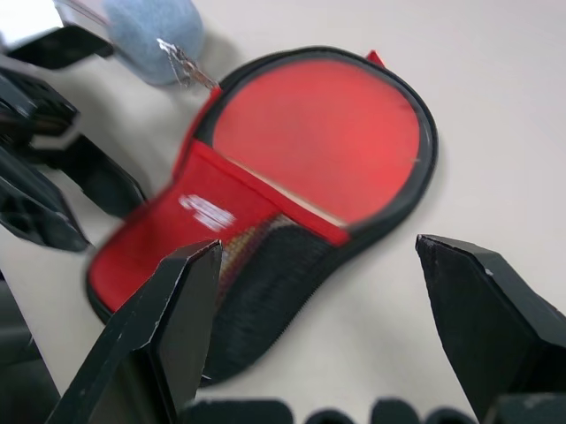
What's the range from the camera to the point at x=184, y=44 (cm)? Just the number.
26.0
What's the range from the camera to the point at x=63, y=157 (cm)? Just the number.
22.5
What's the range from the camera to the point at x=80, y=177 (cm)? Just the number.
22.6
